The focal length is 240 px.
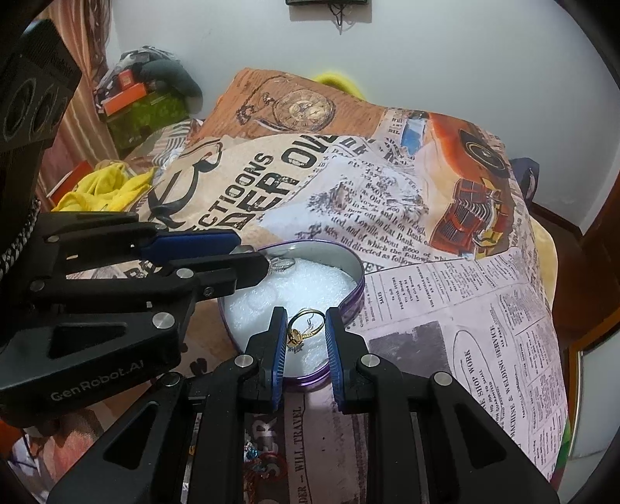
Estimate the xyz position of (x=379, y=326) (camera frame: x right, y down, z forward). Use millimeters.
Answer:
(54, 49, 156)

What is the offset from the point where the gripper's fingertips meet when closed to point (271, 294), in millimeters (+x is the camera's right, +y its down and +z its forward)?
(-22, -11, 31)

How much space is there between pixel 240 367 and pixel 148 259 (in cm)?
7.2

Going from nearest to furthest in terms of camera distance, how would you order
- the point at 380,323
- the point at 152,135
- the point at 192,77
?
the point at 380,323, the point at 152,135, the point at 192,77

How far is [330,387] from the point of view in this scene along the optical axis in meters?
0.13

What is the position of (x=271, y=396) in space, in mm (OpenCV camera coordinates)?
(-10, 45, 67)

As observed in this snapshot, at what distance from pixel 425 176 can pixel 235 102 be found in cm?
45.5

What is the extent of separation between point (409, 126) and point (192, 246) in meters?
0.59

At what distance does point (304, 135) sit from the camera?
282 mm

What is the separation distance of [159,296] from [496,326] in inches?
8.53

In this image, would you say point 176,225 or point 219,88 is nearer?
point 176,225

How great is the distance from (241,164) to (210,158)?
44mm

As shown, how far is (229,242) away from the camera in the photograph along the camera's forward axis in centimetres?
13.2

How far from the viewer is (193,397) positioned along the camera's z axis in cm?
6.2

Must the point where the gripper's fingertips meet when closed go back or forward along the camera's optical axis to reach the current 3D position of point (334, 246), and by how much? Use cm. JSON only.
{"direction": "forward", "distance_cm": 3.9}

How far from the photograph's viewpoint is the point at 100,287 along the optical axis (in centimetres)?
5.8

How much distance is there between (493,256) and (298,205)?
0.21 meters

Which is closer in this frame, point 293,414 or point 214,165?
point 293,414

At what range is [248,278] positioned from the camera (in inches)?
4.54

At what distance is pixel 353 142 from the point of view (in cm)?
29.1

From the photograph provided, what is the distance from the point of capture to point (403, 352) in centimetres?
14.0

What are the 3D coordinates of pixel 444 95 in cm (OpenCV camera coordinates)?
(71.6, -81.4, 84.6)

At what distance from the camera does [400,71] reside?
848 mm

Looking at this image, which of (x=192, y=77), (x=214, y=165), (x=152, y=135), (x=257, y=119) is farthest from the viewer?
(x=192, y=77)

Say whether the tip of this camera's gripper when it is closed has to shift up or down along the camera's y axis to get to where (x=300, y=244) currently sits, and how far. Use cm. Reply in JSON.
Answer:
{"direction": "up", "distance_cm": 4.5}

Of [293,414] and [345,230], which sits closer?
[293,414]

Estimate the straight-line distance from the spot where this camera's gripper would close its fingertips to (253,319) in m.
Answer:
0.04
